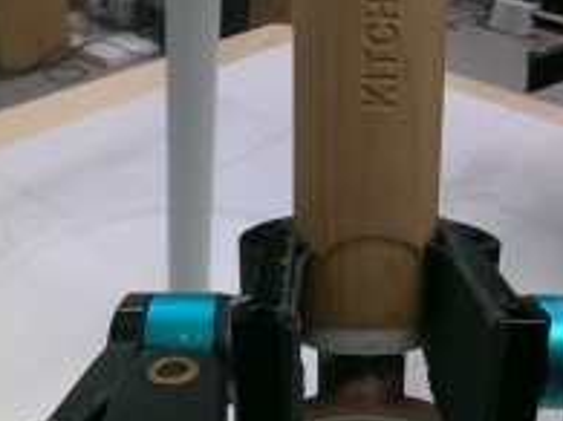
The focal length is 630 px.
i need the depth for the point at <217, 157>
About 46.5 centimetres
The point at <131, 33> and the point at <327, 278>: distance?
About 272.8 centimetres
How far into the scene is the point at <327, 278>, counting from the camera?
About 9.4 centimetres
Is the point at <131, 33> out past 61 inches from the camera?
Yes
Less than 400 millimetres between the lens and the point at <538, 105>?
No
